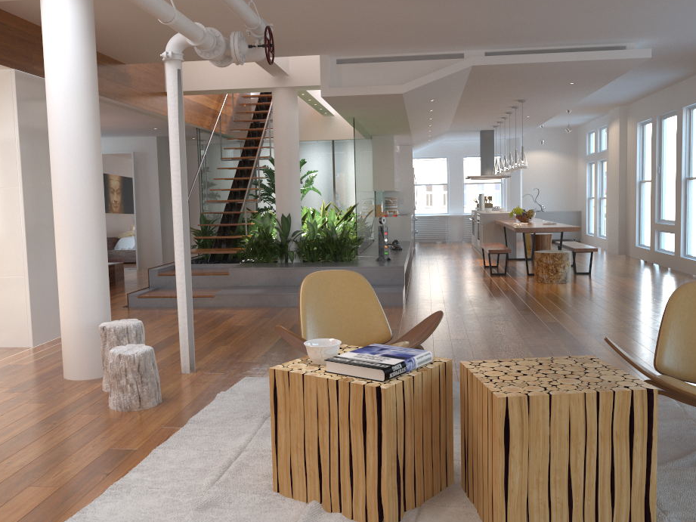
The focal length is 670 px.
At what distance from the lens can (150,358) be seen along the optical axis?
12.7 feet

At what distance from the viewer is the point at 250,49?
495 centimetres

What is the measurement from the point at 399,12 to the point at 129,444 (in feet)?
13.2

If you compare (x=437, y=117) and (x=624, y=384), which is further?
(x=437, y=117)

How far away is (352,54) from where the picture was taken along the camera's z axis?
7142 mm

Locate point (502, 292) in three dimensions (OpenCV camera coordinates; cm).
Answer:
(185, 38, 799)

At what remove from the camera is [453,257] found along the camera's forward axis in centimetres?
1272

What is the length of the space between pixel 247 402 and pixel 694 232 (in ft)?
25.4

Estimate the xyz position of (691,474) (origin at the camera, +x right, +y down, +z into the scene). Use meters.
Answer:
(1.40, 0.87, 2.73)

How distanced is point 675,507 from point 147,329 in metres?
4.87

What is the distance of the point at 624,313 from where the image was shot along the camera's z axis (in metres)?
6.41

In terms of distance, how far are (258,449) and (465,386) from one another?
1106mm

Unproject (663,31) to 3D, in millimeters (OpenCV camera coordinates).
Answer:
(3058, -2224, 6437)

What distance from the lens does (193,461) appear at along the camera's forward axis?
3050mm

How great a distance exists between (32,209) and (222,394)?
2.76 metres

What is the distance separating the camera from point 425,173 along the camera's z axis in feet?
56.1

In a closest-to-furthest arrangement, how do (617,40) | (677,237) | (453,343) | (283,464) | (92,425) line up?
(283,464) → (92,425) → (453,343) → (617,40) → (677,237)

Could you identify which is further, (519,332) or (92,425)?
(519,332)

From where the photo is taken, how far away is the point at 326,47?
22.4 ft

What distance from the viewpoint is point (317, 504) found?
2530mm

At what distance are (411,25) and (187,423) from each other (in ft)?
13.4

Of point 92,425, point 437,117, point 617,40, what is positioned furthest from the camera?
point 437,117

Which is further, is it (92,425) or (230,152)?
(230,152)
